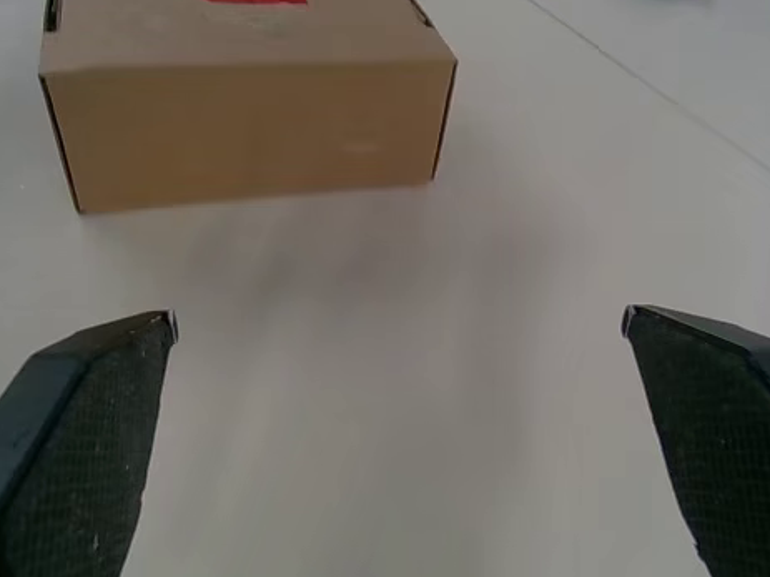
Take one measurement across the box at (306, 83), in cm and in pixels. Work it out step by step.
Actual size ≈ 14.9 cm
Endpoints: (40, 83), (453, 83)
Apparent size = 453 - 40 = 413 px
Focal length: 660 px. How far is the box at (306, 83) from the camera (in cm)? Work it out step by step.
Depth = focal length * actual size / apparent size = 660 * 14.9 / 413 = 23.8 cm
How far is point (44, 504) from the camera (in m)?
0.061
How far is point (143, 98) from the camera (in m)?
0.230
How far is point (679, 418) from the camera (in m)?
0.087
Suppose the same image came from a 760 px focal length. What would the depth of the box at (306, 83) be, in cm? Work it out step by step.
Depth = focal length * actual size / apparent size = 760 * 14.9 / 413 = 27.4 cm
